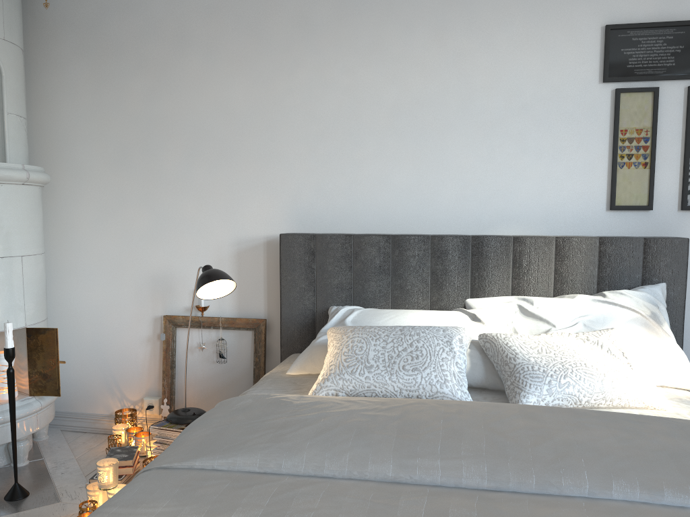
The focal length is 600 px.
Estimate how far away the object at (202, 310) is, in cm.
293.2
